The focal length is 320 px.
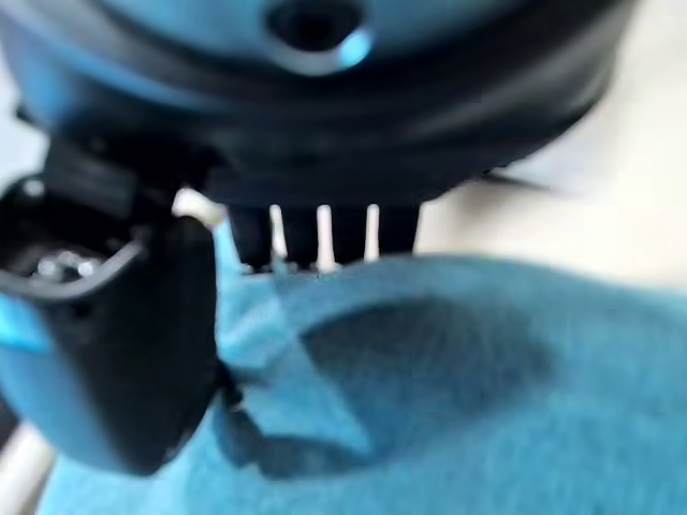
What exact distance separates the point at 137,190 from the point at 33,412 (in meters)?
0.052

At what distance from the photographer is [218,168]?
66 mm

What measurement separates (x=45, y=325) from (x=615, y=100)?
0.479 meters

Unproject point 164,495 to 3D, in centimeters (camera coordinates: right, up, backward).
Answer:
(-4.7, -6.0, -8.6)

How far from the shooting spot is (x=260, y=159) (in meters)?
0.062

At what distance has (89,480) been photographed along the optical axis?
89 millimetres

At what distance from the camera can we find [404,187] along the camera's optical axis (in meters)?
0.075

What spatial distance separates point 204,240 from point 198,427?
0.052 m

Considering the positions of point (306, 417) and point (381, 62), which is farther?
point (306, 417)

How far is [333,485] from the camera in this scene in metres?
0.087

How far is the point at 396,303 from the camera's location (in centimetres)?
10.9

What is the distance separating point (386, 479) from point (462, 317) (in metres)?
0.053

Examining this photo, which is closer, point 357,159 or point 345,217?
point 357,159

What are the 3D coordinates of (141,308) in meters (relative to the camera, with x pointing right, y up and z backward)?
(-0.040, -0.008, -0.064)

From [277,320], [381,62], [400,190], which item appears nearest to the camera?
[381,62]

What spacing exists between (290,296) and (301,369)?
2.5 centimetres

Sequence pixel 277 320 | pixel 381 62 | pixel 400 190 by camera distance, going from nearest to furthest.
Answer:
1. pixel 381 62
2. pixel 400 190
3. pixel 277 320

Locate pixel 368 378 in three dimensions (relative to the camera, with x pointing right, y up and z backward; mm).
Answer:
(8, -33, -99)

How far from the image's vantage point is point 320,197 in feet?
0.254

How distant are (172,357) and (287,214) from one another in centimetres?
5.8

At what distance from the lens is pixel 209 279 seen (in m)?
0.078

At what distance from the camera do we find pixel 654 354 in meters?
0.091
